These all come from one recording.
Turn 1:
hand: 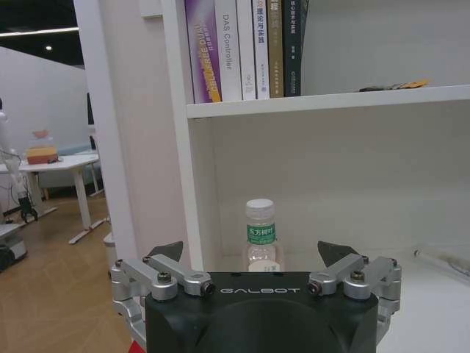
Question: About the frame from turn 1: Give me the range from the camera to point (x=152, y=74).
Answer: Approximately 617 mm.

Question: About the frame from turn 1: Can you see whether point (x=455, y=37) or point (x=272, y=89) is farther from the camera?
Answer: Farther: point (x=455, y=37)

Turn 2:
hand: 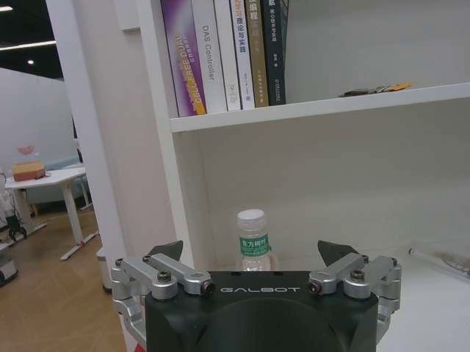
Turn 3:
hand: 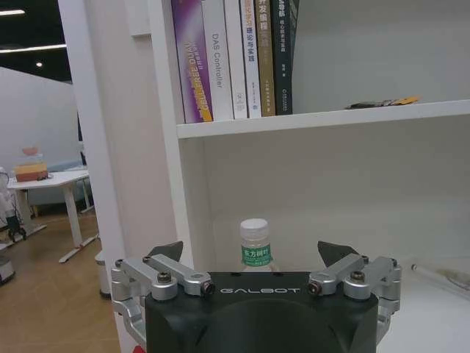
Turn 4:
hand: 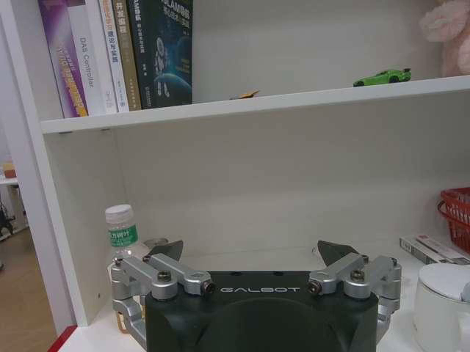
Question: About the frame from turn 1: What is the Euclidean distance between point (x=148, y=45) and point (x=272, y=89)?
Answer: Approximately 331 mm.

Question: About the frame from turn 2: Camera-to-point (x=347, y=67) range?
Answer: The camera is 587 mm from point (x=347, y=67).

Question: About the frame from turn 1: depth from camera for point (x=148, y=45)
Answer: About 604 mm from the camera.

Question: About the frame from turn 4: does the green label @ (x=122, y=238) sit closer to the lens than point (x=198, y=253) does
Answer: Yep.

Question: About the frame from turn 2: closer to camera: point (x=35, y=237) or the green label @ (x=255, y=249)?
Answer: Going with the green label @ (x=255, y=249).

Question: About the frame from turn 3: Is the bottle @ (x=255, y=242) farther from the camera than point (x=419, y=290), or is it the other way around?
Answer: The more distant is point (x=419, y=290).

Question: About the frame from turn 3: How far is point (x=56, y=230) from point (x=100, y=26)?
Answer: roughly 3625 mm

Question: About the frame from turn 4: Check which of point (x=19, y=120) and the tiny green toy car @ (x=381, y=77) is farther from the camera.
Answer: I think point (x=19, y=120).

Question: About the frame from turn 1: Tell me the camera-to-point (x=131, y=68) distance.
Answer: It's roughly 618 mm from the lens.

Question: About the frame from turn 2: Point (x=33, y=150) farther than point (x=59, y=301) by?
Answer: About 913 mm.

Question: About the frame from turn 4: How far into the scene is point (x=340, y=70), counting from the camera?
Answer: The depth is 618 mm.

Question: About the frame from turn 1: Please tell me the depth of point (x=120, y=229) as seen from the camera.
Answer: I'd say 697 mm.

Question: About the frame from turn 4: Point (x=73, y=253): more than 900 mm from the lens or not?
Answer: Nope.

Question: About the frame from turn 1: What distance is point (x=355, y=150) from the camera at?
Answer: It's roughly 624 mm from the lens.

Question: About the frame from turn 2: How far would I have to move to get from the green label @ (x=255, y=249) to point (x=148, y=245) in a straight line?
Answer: That's roughly 376 mm.

